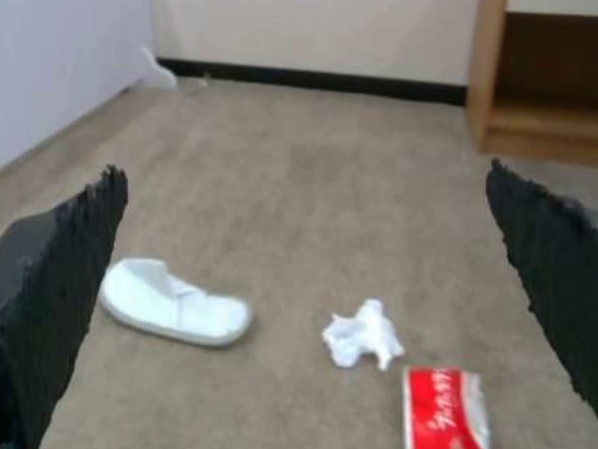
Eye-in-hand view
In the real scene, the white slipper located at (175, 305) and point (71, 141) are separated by 69.0 cm, point to point.
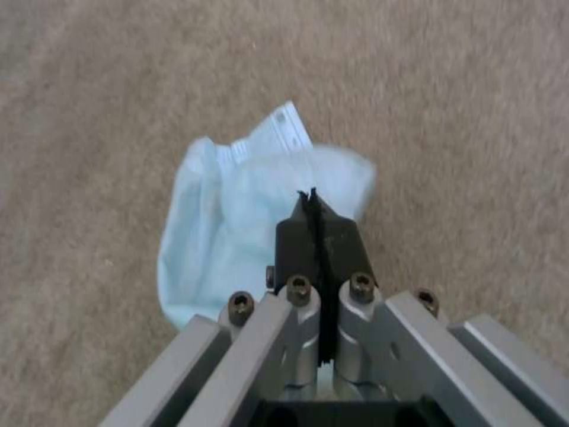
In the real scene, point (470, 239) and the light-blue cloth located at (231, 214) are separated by 11.4 cm, point to point.
